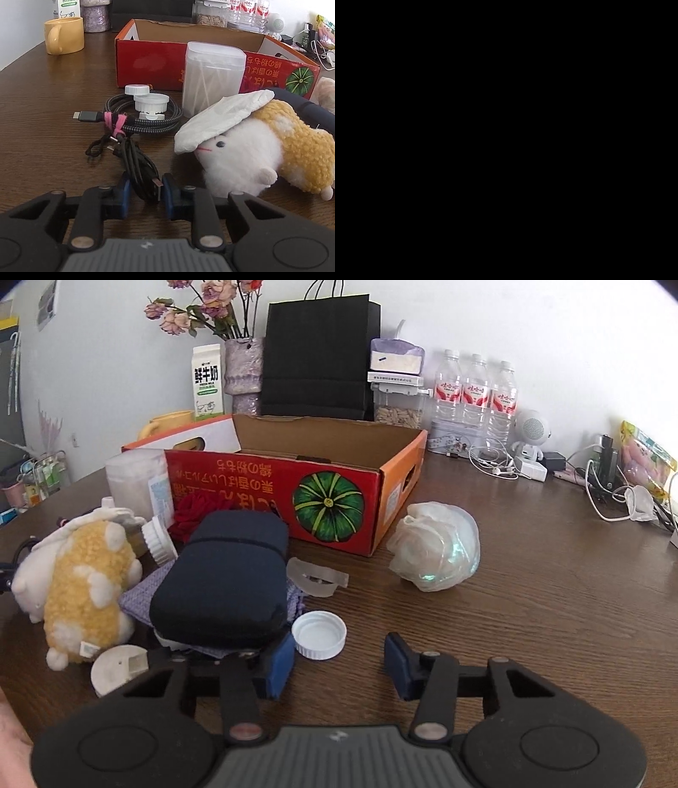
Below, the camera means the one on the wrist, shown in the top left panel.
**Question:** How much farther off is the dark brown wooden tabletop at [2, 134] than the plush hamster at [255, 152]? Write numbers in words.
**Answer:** two inches

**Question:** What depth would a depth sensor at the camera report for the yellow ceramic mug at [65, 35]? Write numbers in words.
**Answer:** sixteen inches

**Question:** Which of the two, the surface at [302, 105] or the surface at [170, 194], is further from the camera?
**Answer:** the surface at [302, 105]

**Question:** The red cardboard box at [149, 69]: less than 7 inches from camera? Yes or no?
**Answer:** no

